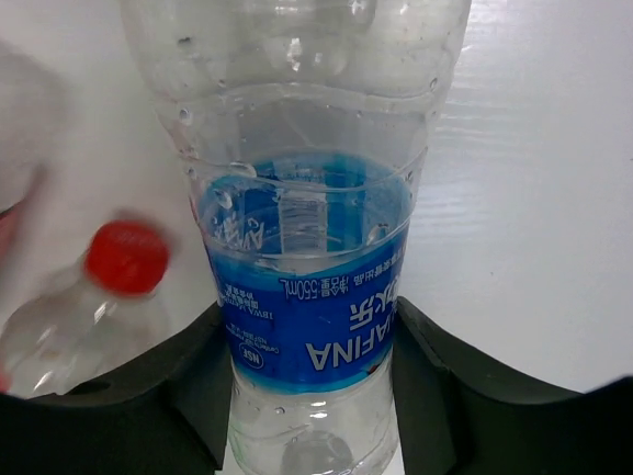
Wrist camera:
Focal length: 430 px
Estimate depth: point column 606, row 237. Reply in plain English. 17.9 centimeters or so.
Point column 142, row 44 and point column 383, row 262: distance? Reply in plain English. I get 10.4 centimeters.
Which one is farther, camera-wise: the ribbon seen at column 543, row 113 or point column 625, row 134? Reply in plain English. I can't answer that: there isn't a ribbon in the photo.
